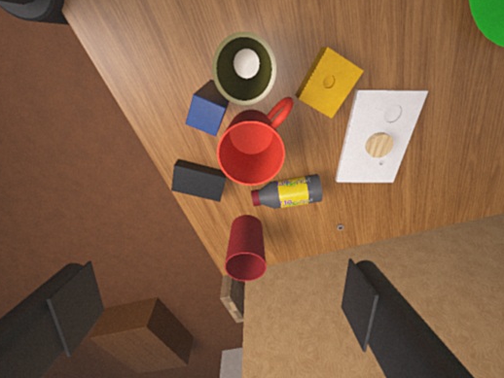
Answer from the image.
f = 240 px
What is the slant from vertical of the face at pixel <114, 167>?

90 degrees

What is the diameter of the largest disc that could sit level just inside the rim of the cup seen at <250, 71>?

0.059 m

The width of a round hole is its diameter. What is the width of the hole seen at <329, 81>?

0.016 m

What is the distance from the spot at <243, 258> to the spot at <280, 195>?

0.155 m

